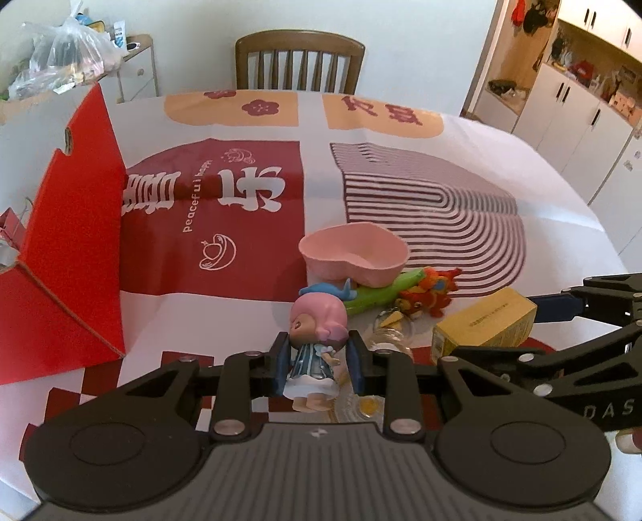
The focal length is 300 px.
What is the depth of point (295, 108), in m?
0.390
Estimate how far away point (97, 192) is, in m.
0.169
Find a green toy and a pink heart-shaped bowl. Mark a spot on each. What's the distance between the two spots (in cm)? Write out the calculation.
Green toy: pixel (377, 292), depth ≈ 19.5 cm
Pink heart-shaped bowl: pixel (353, 256), depth ≈ 20.5 cm
Offset across the image ≈ 2.8 cm
Depth offset = 20.5 - 19.5 = 1.0 cm
Distance = sqrt(offset across the image^2 + depth offset^2) = sqrt(2.8^2 + 1.0^2) = 3.0 cm
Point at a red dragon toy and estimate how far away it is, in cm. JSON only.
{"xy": [427, 290], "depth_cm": 19.8}
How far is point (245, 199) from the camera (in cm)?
25.1
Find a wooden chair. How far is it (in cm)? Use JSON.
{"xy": [300, 41], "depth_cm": 80.6}
